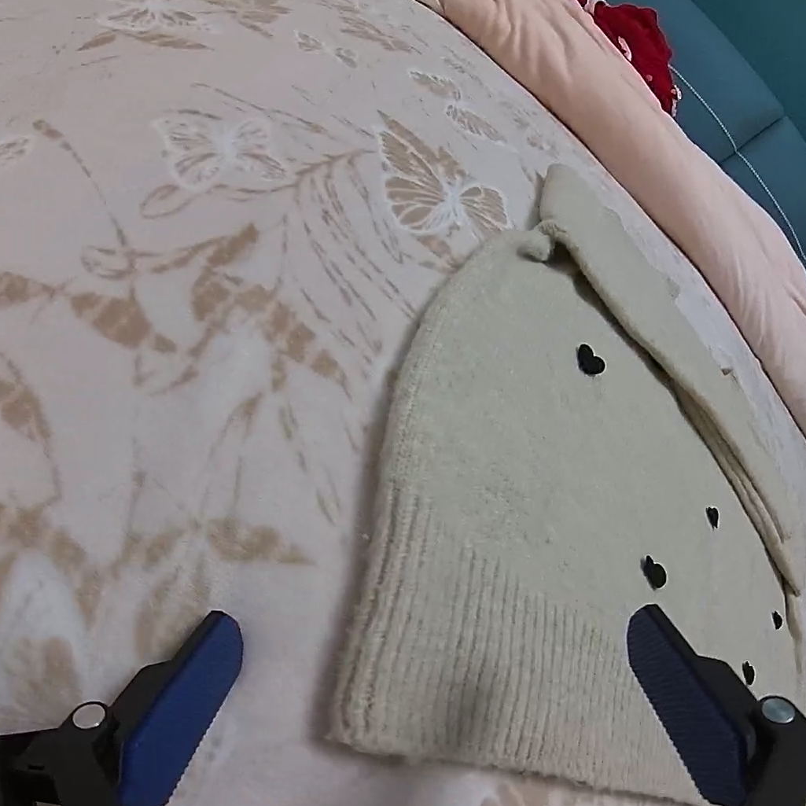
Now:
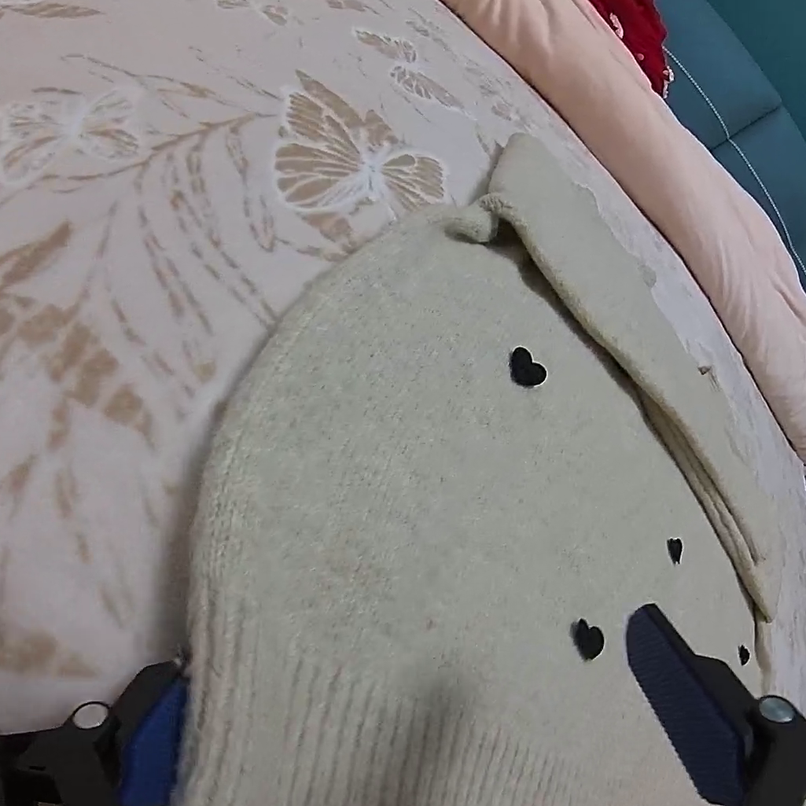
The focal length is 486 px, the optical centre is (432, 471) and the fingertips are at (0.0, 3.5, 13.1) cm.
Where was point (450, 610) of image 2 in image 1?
[559, 533]
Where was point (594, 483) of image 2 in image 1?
[645, 453]
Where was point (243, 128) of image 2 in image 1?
[356, 161]
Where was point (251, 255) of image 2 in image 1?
[388, 264]
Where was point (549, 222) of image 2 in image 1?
[593, 243]
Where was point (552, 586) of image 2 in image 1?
[624, 529]
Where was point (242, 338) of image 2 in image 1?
[396, 325]
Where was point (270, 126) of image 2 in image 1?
[374, 161]
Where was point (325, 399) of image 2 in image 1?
[466, 371]
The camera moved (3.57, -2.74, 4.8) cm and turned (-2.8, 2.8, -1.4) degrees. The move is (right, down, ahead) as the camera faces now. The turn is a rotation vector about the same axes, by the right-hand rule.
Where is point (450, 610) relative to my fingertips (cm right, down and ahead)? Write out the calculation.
Match in image 1: (559, 533)
Lens distortion: small
Without the rotation = (559, 533) rotated by (2.8, -2.8, 1.4) degrees = (532, 511)
Parallax in y = 511 − 610 = -99 px
Pixels from centre = 511 − 471 = 40 px
Depth = (focal length × move down − pixels from centre × move ahead) ÷ parallax = (486 × (-2.74) − 40 × 4.8) ÷ (-99) = (-1331.64 − 192) ÷ (-99) = -1523.64 ÷ (-99) = 15.4 cm
Right of the camera = (x − centre x) × depth ÷ focal length = (450 − 432) × 15.4 ÷ 486 = 0.6 cm
Down from the camera = (y − centre y) × depth ÷ focal length = (610 − 471) × 15.4 ÷ 486 = 4.4 cm
Offset = (right, down, depth) − fingertips = (0.6, 4.4, 15.4) − (0.0, 3.5, 13.1) = (0.6, 0.9, 2.3) cm
Is that point where the fingertips would close? no
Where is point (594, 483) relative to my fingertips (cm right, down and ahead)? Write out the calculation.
Match in image 1: (645, 453)
Lens distortion: small
Without the rotation = (645, 453) rotated by (2.8, -2.8, 1.4) degrees = (618, 435)
Parallax in y = 435 − 483 = -48 px
Pixels from centre = 435 − 471 = -36 px
Depth = (focal length × move down − pixels from centre × move ahead) ÷ parallax = (486 × (-2.74) − (-36) × 4.8) ÷ (-48) = (-1331.64 − (-172.8)) ÷ (-48) = -1158.84 ÷ (-48) = 24.1 cm
Right of the camera ≈ 8.4 cm
Down from the camera ≈ 0.7 cm
Offset = (right, down, depth) − fingertips = (8.4, 0.7, 24.1) − (0.0, 3.5, 13.1) = (8.4, -2.8, 11.0) cm
Is that point where the fingertips would close? no
